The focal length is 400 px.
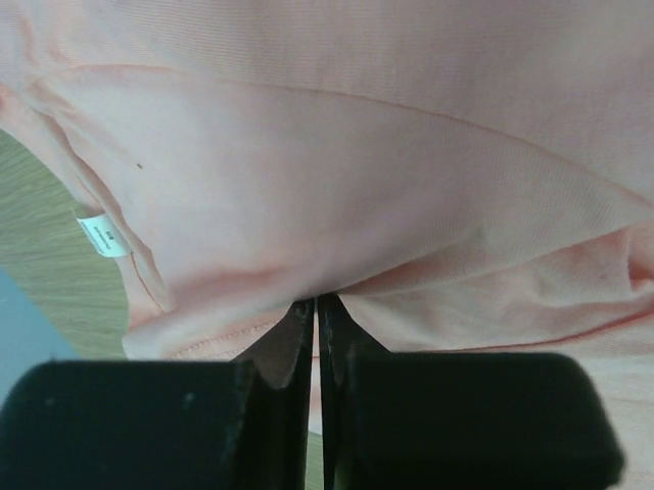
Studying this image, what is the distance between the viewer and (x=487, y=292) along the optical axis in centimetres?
11.8

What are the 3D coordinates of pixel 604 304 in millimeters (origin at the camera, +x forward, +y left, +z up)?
(101, -71, -15)

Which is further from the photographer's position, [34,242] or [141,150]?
[34,242]

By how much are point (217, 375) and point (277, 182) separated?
105 mm

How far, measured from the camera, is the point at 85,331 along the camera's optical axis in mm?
355

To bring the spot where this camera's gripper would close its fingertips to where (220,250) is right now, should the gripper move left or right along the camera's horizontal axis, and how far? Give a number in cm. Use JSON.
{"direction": "left", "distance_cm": 4.2}

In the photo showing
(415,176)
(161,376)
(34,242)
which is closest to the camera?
(161,376)

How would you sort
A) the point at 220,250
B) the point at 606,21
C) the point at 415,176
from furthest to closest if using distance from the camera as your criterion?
the point at 220,250 > the point at 415,176 > the point at 606,21

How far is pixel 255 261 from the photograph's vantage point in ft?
0.522

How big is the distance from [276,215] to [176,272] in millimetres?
82

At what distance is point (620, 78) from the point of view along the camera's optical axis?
76 millimetres

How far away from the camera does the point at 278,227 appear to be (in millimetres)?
144

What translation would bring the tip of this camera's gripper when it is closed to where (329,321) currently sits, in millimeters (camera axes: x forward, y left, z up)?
(-41, -4, -2)

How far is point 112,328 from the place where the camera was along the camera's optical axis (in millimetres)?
313

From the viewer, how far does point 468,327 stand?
13.0 centimetres

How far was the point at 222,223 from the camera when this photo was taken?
157 millimetres

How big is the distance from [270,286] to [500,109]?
10.3 cm

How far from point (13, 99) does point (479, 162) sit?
0.205 m

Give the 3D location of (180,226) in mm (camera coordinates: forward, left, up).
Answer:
(172, 64, 9)

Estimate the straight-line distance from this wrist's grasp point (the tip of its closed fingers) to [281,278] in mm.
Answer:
16

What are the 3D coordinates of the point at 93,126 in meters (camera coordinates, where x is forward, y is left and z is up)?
(0.162, 0.096, 0.049)

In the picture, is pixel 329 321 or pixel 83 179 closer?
pixel 329 321

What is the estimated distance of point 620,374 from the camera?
11.0 cm

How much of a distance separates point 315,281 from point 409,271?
0.036 m

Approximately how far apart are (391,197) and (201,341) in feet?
0.455

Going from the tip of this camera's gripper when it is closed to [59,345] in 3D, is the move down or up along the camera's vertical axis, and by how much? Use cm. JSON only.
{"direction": "down", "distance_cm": 9.2}

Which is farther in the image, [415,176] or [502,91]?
[415,176]
